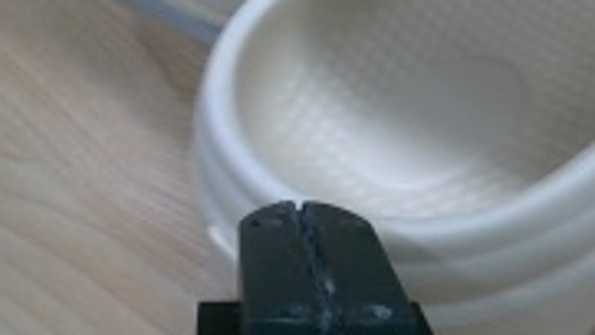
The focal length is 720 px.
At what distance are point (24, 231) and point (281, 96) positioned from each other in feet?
0.272

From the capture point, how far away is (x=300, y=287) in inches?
3.32

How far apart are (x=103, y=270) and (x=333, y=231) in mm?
103

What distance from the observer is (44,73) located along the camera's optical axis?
0.222 m

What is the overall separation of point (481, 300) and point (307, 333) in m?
0.054

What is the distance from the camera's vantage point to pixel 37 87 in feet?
0.721

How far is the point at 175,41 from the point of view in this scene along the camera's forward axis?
0.226 metres

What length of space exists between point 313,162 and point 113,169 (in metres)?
0.071

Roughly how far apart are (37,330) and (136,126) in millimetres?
66

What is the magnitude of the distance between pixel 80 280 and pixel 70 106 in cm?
6.0

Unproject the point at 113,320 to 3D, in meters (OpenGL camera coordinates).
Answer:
(-0.046, -0.038, -0.173)

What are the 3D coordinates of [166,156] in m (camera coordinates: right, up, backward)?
(-0.037, 0.003, -0.201)

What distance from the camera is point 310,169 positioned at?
0.153 meters

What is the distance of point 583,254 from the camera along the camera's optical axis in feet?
0.397

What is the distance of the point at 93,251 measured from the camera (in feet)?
0.606

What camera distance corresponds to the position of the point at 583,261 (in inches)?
4.83

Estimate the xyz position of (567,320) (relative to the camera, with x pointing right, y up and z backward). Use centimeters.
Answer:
(5.1, -2.9, -13.8)

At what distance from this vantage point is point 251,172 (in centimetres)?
12.7
